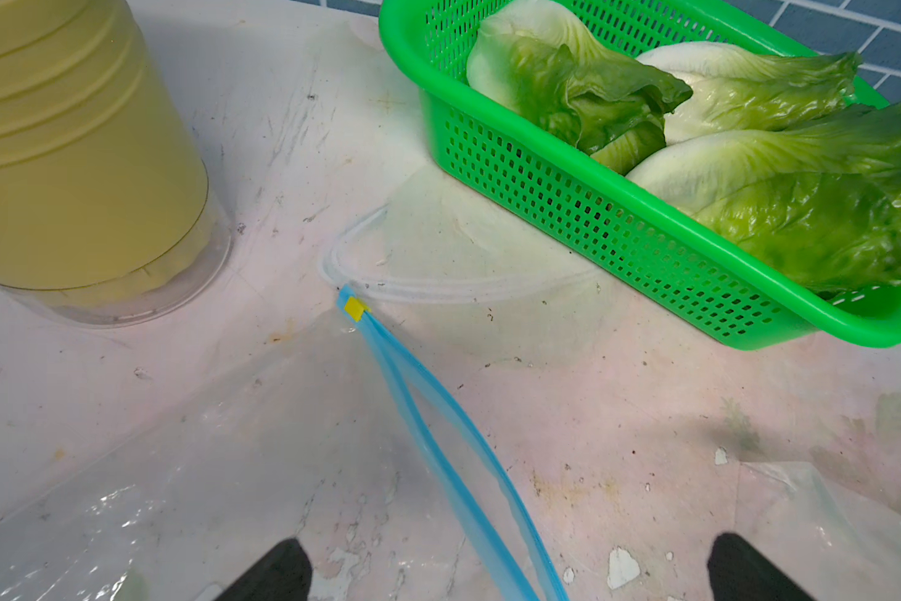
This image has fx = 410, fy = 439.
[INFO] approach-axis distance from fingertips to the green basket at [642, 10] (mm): 360
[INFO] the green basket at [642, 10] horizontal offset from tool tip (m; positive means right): 0.115
